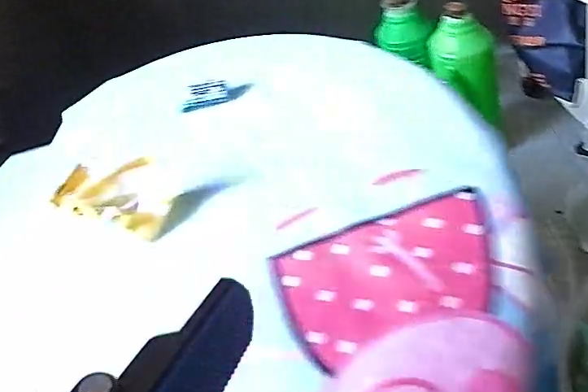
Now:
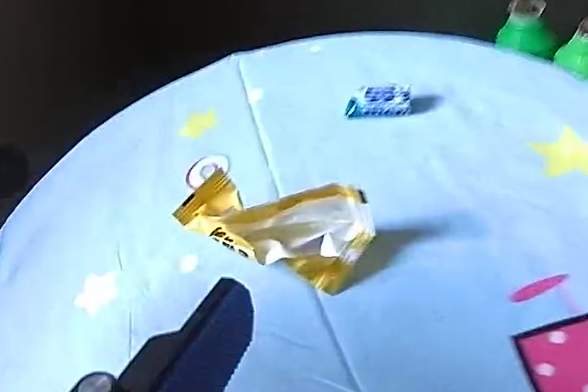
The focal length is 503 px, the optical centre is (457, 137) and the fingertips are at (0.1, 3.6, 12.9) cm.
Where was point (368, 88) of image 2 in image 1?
[192, 85]
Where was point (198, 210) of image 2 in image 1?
[66, 195]
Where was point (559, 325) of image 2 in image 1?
[306, 245]
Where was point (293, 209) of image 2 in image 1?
[120, 181]
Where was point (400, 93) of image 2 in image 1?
[215, 85]
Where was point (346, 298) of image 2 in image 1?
[158, 242]
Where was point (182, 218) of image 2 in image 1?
[56, 202]
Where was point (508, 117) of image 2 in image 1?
[303, 91]
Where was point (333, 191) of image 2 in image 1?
[141, 163]
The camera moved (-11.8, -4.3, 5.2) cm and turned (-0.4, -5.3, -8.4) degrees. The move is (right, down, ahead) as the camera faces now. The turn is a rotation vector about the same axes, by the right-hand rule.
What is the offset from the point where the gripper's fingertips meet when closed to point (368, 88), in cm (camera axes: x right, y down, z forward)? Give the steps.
Match in image 1: (192, 85)
Lens distortion: too large to triangulate
Depth by eye ≈ 36.7 cm
Right of the camera ≈ -6.7 cm
Down from the camera ≈ -3.7 cm
From the fingertips = (right, down, depth) - fingertips = (-6.7, -3.7, 36.7) - (0.1, 3.6, 12.9) = (-6.8, -7.3, 23.8) cm
Between the fingers? no
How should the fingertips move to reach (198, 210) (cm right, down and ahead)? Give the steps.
Match in image 1: (66, 195)
Lens distortion: too large to triangulate
Depth by eye ≈ 26.5 cm
Right of the camera ≈ -15.3 cm
Down from the camera ≈ 4.3 cm
From the fingertips = (right, down, depth) - fingertips = (-15.3, 4.3, 26.5) - (0.1, 3.6, 12.9) = (-15.4, 0.7, 13.6) cm
Between the fingers? no
